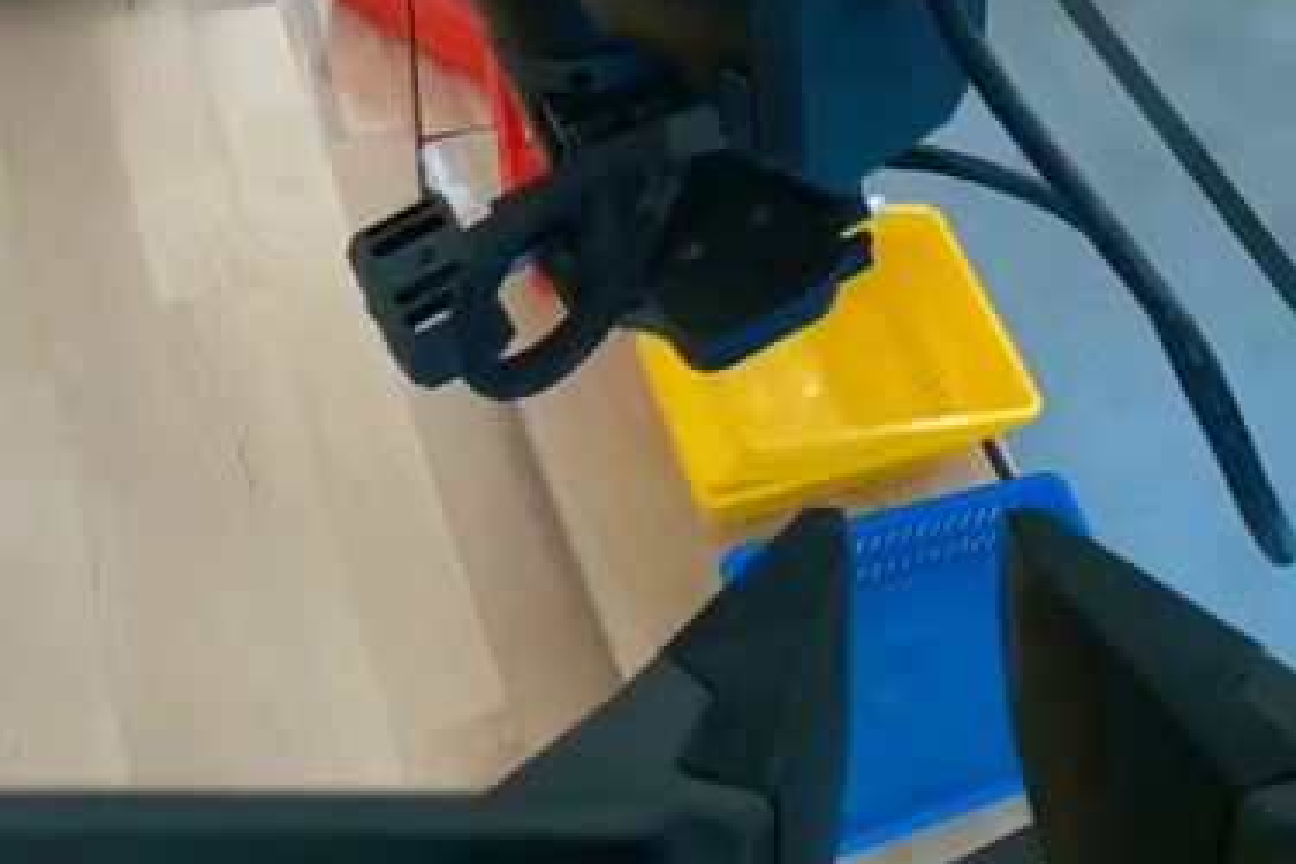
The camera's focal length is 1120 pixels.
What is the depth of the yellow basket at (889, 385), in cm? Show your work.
Actual size ~ 15.2 cm
Edge pixels: (679, 454), (985, 301)
Size in the image = sqrt((985 - 679)**2 + (454 - 301)**2) = 342 px
Distance from the camera = focal length * actual size / size in the image = 1120 * 15.2 / 342 = 49.8 cm
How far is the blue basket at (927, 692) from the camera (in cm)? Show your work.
Actual size ~ 12.6 cm
Edge pixels: (958, 814), (968, 492)
Size in the image = sqrt((968 - 958)**2 + (814 - 492)**2) = 322 px
Distance from the camera = focal length * actual size / size in the image = 1120 * 12.6 / 322 = 43.8 cm
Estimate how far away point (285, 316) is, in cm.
54.1
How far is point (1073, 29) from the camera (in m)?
2.179
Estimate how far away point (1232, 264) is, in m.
1.948
